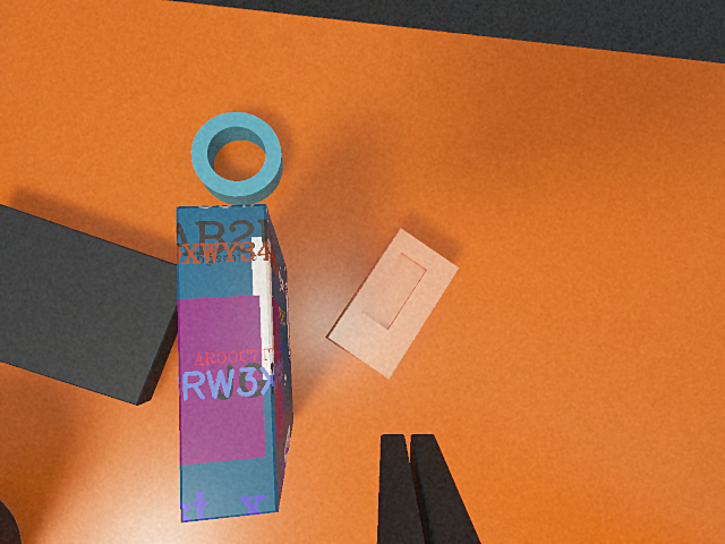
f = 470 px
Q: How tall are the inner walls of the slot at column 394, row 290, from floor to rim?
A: Approximately 0.004 m.
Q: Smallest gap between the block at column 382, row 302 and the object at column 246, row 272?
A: Approximately 0.020 m.
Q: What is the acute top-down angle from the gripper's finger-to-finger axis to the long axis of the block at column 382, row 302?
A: Approximately 56 degrees.
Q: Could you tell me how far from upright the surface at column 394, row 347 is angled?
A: Approximately 90 degrees.
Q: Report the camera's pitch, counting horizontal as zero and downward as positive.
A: Approximately 80 degrees.
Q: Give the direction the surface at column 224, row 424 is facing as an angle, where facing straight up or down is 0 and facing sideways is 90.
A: Approximately 0 degrees.
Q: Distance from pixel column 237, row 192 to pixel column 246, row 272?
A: Approximately 0.135 m.
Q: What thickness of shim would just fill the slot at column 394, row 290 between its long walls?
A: Approximately 0.017 m.
